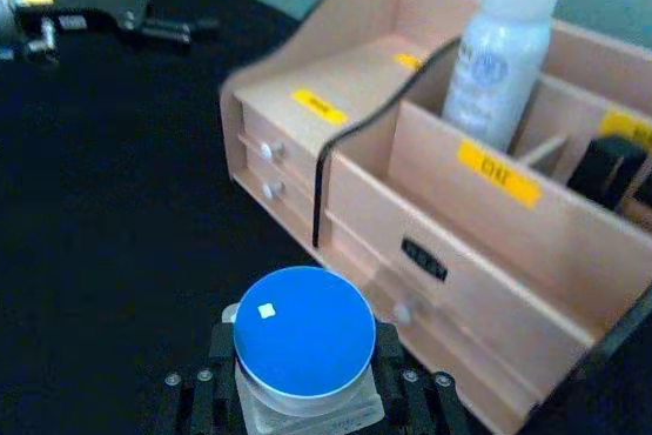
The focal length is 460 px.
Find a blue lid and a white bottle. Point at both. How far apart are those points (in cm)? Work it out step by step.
Blue lid: pixel (304, 329), depth ≈ 15.2 cm
White bottle: pixel (505, 37), depth ≈ 23.5 cm
Offset in the image plane ≈ 16.5 cm
Depth offset = 23.5 − 15.2 = 8.3 cm
Distance = √(offset in the image plane² + depth offset²) = √(16.5² + 8.3²) = 18.5 cm
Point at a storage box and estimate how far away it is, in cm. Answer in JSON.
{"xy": [338, 186], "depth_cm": 28.4}
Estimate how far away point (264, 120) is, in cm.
32.5
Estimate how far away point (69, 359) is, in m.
0.275
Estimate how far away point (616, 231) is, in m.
0.210
